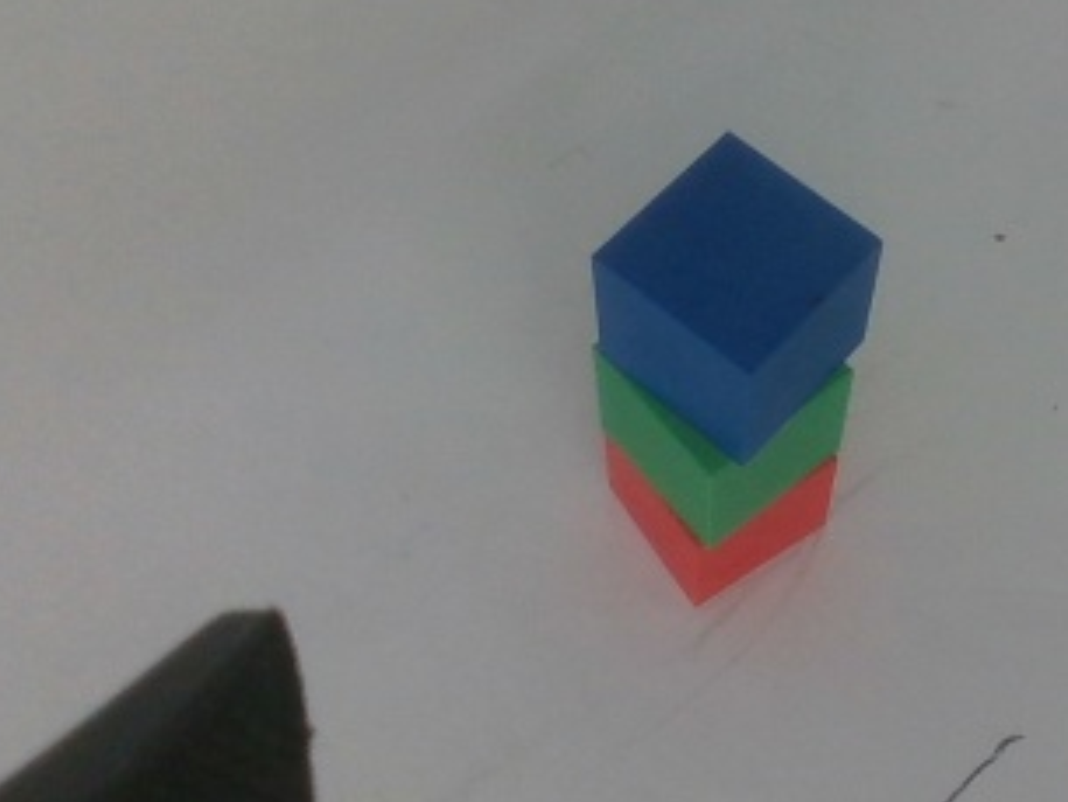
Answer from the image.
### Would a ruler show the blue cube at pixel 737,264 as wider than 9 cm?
no

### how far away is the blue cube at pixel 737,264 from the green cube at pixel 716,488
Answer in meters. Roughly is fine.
0.07 m

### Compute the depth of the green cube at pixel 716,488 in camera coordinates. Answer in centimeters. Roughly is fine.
41 cm

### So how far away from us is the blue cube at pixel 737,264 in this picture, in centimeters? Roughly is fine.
38 cm

